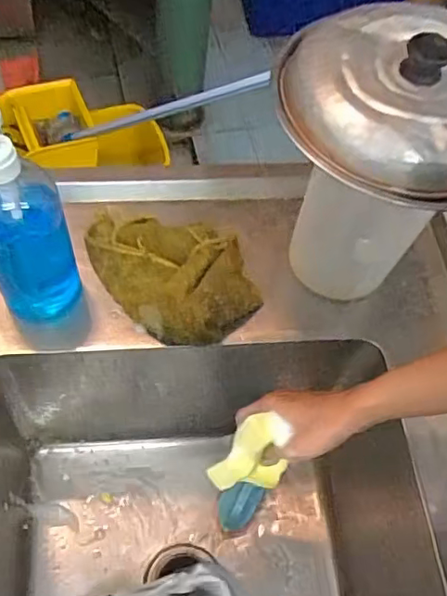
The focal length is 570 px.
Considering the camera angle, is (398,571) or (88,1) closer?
(398,571)

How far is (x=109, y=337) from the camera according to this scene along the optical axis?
2.123ft

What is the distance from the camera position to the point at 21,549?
752 mm

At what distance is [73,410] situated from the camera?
76.6 cm

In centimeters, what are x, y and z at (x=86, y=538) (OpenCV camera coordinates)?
(-20.1, 35.5, 78.8)

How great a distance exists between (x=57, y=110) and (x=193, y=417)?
959 mm

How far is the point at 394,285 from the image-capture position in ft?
2.484

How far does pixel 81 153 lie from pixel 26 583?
3.353ft

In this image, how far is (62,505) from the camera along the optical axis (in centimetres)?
80.4

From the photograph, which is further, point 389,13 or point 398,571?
point 398,571

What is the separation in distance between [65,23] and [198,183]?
1617 millimetres

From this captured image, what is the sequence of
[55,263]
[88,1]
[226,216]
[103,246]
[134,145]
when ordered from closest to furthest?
[55,263]
[103,246]
[226,216]
[134,145]
[88,1]

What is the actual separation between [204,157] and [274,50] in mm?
515

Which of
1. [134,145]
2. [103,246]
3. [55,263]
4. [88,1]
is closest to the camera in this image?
[55,263]

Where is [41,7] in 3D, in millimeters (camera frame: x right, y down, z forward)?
(-611, -948, 1992)

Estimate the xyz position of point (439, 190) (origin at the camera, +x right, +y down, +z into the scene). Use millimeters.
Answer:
(174, -84, 504)

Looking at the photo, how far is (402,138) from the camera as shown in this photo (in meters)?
0.489

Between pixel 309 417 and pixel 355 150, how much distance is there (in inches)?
9.46

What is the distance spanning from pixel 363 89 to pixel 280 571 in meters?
0.638

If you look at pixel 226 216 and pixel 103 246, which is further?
pixel 226 216

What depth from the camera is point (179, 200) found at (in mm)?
763

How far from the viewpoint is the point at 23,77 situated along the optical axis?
2.227 metres

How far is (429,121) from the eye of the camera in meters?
0.497
